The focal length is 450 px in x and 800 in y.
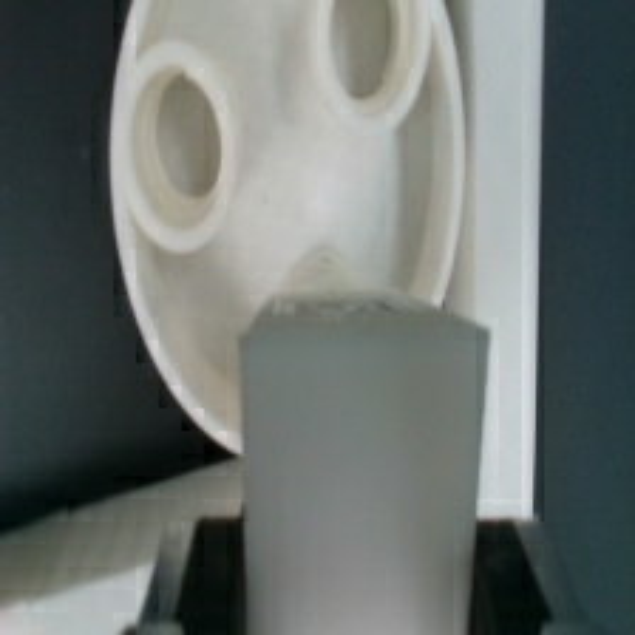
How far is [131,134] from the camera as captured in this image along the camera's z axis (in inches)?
5.03

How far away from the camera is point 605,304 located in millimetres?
179

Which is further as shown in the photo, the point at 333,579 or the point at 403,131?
the point at 403,131

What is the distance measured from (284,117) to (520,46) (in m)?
0.072

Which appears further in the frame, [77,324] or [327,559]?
[77,324]

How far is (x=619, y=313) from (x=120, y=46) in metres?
0.194

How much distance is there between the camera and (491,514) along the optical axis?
0.521ft

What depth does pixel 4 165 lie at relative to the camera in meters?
0.150

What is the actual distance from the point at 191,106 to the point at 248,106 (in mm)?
18

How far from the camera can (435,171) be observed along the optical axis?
0.145 m

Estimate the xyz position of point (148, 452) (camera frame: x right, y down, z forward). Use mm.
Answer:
(-67, 30, 173)

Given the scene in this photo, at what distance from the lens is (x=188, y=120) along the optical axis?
0.476 feet

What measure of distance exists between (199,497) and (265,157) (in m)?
0.075

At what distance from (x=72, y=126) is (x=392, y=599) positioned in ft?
0.446

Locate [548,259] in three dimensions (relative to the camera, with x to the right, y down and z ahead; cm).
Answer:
(8.7, -1.2, 17.3)

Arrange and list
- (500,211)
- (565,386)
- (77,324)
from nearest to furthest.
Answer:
(500,211), (77,324), (565,386)

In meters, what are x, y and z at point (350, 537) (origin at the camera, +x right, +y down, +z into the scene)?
(0.005, 0.021, 0.073)

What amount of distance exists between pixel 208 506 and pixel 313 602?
9.9 cm

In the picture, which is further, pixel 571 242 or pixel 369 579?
pixel 571 242

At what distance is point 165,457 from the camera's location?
174mm

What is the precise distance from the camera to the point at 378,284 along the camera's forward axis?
0.160 meters

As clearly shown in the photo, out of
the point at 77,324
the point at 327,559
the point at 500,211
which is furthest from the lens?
the point at 77,324

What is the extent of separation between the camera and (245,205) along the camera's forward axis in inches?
5.99
